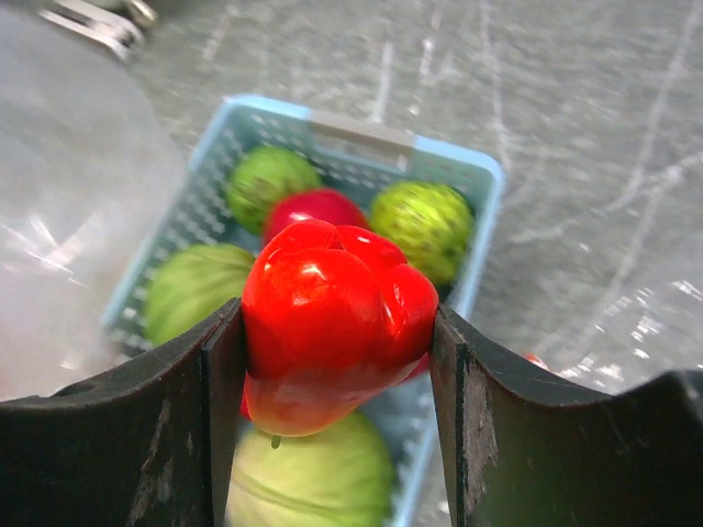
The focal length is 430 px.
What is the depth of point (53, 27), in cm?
47.5
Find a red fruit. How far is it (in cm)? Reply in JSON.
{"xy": [327, 205], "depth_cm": 27.8}
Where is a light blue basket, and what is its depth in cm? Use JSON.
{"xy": [359, 158], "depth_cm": 32.6}
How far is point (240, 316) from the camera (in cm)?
12.9
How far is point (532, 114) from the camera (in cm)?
39.7
